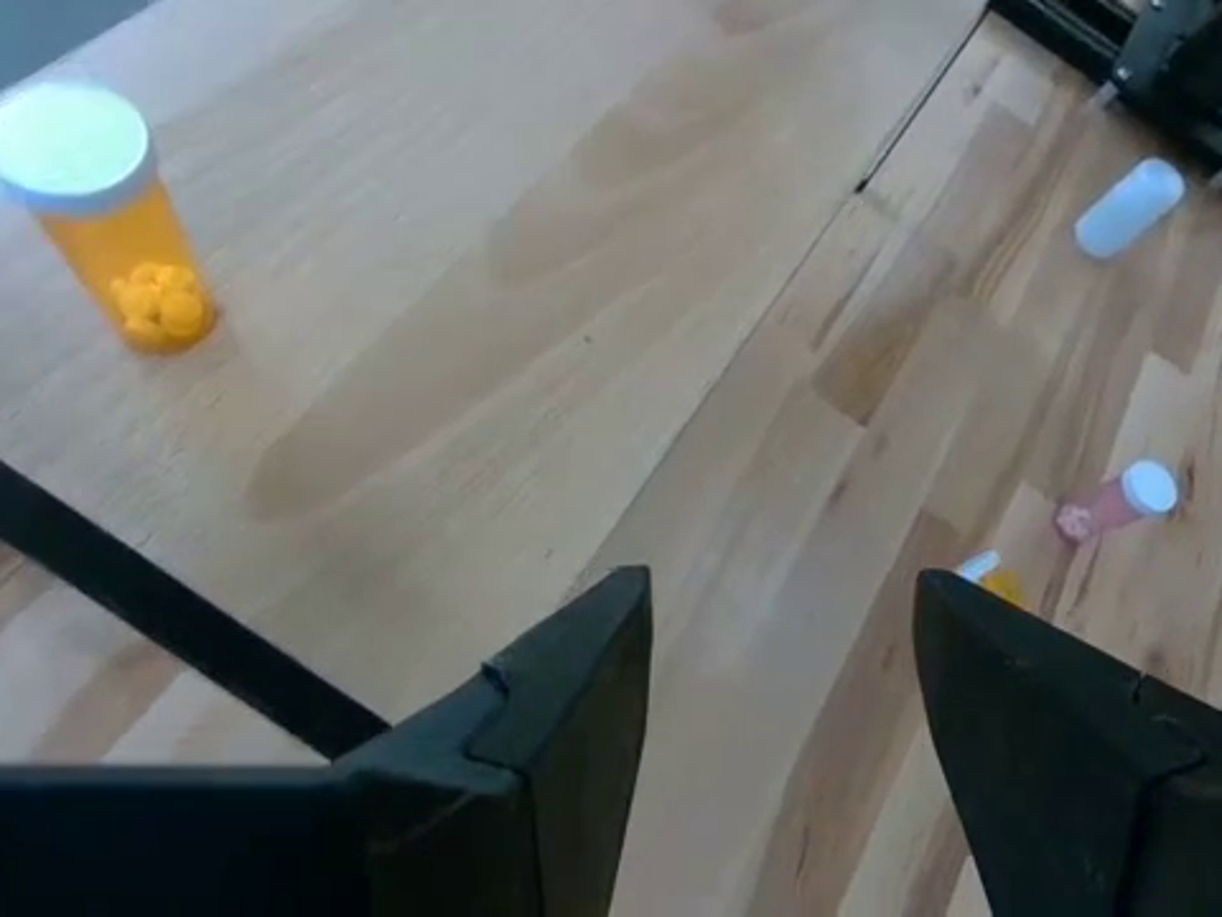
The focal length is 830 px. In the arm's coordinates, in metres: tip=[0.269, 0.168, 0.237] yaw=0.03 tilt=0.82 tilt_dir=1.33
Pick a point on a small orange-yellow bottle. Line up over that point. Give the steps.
Small orange-yellow bottle: pixel (64, 138)
Going straight down, the gripper lands at: (577, 767)
Error right in the image ≈ -0.124 m
Error up in the image ≈ 0.087 m
Image right, in the arm's axes = (cos(yaw), sin(yaw)) = (cos(0.03), sin(0.03)) = (1.000, 0.030)
Image up, in the arm's axes = (-sin(yaw), cos(yaw)) = (-0.030, 1.000)
Move = error right × image right + error up × image up = -0.124 × (1.000, 0.030) + 0.087 × (-0.030, 1.000) = (-0.127, 0.083) m
New position = tip + move = (0.269, 0.168) + (-0.127, 0.083) = (0.142, 0.251) m
Length of the move = √((-0.127)² + 0.083²) = 0.152 m
Lined up before the move (within 0.02 m)? 0.152 ≥ 0.02, so no
